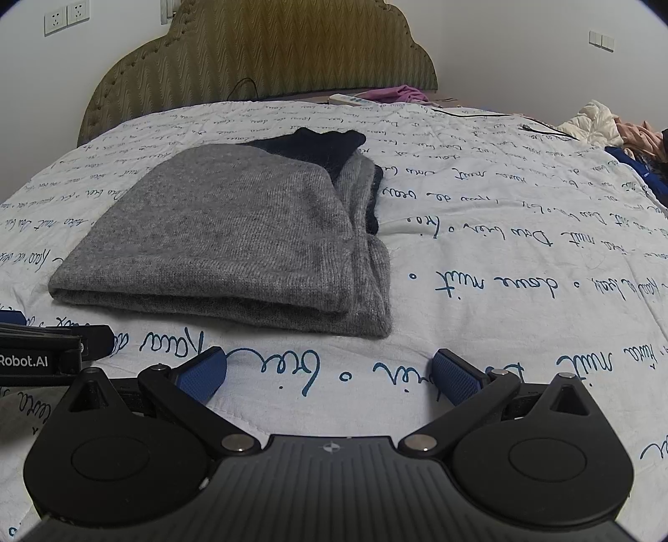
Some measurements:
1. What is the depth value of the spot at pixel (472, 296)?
Roughly 16.8 centimetres from the viewpoint.
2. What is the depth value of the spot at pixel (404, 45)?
Roughly 143.8 centimetres from the viewpoint.
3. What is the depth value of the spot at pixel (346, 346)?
Roughly 14.1 centimetres from the viewpoint.
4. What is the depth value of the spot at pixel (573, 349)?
Roughly 12.9 centimetres from the viewpoint.
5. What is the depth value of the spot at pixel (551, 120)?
Roughly 136.7 centimetres from the viewpoint.
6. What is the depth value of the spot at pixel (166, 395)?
Roughly 6.8 centimetres from the viewpoint.
